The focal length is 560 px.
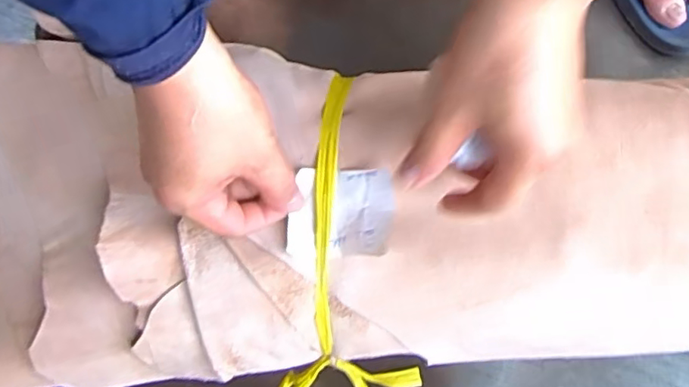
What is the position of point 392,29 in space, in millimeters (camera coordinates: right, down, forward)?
(49, -157, 539)

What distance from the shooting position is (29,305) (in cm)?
41.9

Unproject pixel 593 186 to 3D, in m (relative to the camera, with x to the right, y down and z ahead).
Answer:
(0.161, -0.005, 0.339)

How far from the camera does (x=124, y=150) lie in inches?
16.24

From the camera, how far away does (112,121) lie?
16.73 inches

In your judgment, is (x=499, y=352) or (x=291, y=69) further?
(x=291, y=69)

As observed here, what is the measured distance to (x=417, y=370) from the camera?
440 mm

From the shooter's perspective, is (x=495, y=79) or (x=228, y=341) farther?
(x=228, y=341)

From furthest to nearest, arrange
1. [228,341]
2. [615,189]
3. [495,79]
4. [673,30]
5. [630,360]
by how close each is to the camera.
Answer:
[673,30]
[630,360]
[228,341]
[615,189]
[495,79]

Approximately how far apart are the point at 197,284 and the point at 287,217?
0.068m

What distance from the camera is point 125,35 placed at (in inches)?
10.34

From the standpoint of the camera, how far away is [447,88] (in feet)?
0.899

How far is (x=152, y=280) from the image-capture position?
0.371 meters

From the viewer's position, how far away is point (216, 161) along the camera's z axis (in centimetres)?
30.2

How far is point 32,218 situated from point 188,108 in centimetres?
21.3

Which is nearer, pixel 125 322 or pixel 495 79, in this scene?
pixel 495 79

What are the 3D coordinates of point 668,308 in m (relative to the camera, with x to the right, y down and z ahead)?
(0.213, 0.075, 0.334)

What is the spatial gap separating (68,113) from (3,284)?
0.130 metres

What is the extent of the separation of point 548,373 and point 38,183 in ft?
1.348

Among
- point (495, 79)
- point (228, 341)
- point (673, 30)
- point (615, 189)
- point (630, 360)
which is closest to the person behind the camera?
point (495, 79)

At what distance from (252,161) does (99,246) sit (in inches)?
4.91

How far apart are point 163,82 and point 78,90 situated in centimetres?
20.1

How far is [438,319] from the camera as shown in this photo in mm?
349
